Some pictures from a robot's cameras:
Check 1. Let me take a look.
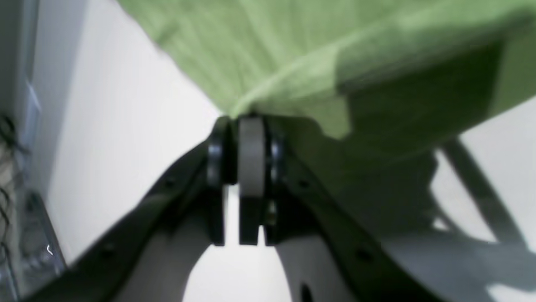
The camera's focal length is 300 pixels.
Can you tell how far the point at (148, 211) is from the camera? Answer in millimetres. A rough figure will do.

around 72 mm

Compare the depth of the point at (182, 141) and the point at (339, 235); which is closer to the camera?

the point at (339, 235)

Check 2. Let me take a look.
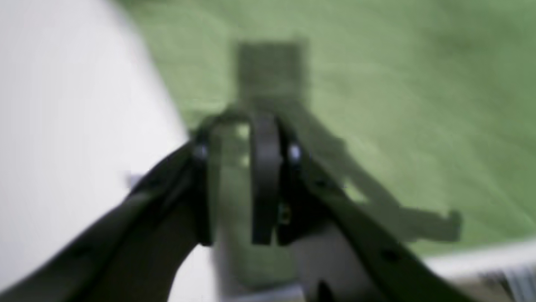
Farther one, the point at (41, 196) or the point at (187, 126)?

the point at (41, 196)

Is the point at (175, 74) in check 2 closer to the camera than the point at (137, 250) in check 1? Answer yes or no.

no

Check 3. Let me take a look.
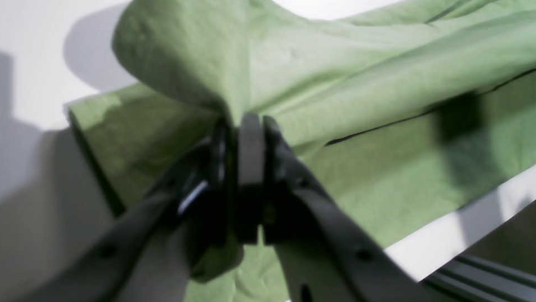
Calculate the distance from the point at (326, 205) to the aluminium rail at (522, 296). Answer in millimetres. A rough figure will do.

around 335 mm

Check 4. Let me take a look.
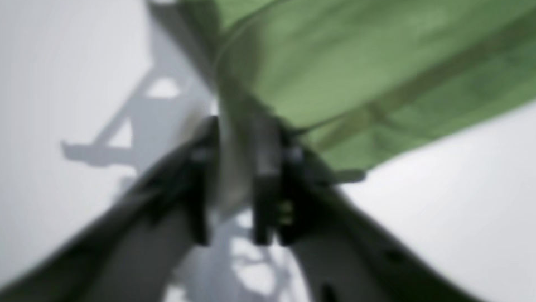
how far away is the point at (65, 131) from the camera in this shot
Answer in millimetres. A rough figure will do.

around 188 mm

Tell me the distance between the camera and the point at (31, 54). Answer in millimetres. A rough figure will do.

around 177 mm

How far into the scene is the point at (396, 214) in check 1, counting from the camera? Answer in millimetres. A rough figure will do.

around 127 mm

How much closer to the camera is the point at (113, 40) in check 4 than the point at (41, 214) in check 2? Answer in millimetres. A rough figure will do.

30 mm

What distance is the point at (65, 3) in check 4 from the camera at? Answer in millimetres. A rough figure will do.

around 167 mm

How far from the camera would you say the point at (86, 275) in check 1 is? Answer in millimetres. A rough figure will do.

around 53 mm

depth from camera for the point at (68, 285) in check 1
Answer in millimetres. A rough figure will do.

around 51 mm

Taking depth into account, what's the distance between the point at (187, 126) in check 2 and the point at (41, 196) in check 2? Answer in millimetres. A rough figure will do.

around 127 mm

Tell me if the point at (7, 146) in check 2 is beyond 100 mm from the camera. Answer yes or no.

yes

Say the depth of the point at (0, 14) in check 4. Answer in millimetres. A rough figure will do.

around 173 mm

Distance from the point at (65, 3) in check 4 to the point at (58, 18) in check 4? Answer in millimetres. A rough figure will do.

around 9 mm

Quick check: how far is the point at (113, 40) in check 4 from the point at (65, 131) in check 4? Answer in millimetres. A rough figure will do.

around 69 mm

